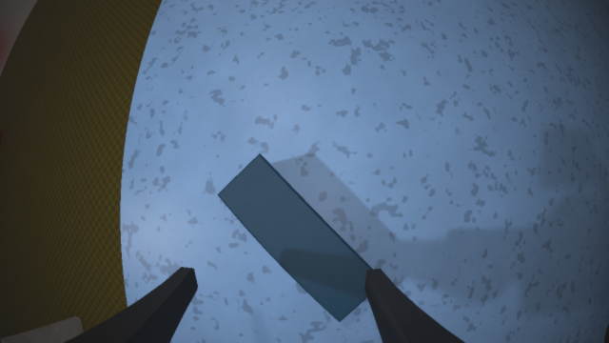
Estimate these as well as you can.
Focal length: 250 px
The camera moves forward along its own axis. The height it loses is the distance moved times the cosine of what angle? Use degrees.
10 degrees
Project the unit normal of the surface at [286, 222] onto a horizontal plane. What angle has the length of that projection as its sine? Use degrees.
0 degrees
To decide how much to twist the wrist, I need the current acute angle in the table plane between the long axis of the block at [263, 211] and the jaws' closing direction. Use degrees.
47 degrees
